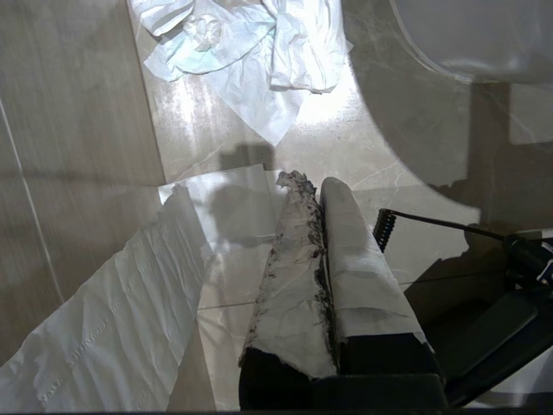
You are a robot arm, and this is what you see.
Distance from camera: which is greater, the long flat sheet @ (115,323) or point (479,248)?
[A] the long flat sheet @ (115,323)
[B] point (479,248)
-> [B] point (479,248)
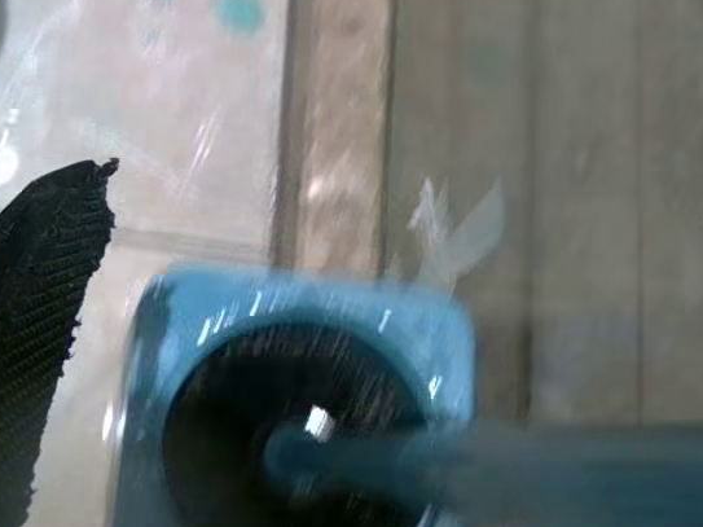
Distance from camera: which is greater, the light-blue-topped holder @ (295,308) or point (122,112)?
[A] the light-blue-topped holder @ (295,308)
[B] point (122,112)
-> [B] point (122,112)
